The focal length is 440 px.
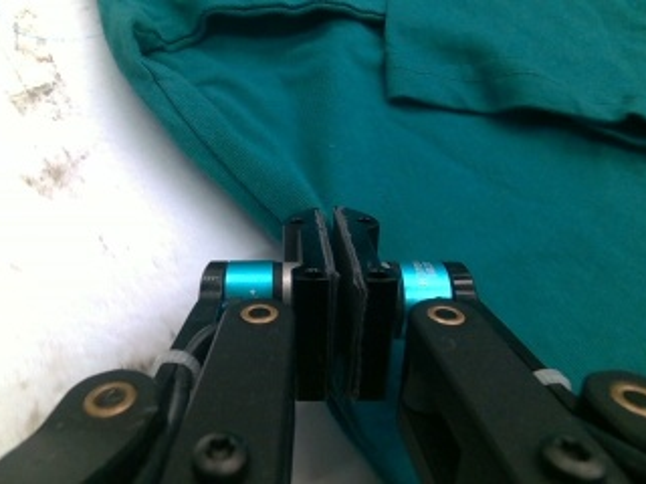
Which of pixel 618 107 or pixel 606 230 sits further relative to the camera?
pixel 618 107

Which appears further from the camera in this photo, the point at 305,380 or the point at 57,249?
the point at 57,249

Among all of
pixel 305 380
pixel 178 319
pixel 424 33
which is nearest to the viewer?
pixel 305 380

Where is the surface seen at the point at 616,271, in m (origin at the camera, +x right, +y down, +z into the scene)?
(0.075, 0.007, 0.117)

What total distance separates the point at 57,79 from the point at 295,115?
0.278ft

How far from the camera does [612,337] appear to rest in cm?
10.5

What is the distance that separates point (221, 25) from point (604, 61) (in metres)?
0.149

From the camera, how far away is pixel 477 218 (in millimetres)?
124

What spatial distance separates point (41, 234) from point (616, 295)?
150 mm

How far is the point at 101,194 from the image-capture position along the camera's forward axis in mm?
124

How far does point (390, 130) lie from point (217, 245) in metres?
0.068

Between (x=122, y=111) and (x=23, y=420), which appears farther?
(x=122, y=111)

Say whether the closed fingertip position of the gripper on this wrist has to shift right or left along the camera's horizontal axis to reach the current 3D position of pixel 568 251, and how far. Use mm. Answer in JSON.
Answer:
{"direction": "right", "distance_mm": 64}

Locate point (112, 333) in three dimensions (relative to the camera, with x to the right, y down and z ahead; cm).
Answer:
(-5.2, 2.3, 10.5)

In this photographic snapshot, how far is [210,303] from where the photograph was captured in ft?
0.267

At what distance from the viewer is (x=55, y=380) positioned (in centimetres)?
9.7

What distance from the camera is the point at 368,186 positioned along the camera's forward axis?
0.126 meters

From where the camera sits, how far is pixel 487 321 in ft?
0.245

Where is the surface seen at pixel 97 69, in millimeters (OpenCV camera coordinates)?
(-80, -62, 150)

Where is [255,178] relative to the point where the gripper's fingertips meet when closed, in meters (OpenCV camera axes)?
(-0.019, -0.024, 0.002)

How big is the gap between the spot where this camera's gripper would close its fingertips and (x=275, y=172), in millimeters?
30

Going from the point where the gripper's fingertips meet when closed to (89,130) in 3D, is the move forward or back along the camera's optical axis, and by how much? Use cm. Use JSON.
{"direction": "forward", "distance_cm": 2.2}

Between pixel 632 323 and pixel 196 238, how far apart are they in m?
0.110

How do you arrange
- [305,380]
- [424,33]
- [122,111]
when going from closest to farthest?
[305,380] → [122,111] → [424,33]

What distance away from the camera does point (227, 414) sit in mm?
52

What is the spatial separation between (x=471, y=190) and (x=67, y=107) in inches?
5.18

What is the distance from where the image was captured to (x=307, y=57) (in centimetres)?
16.0
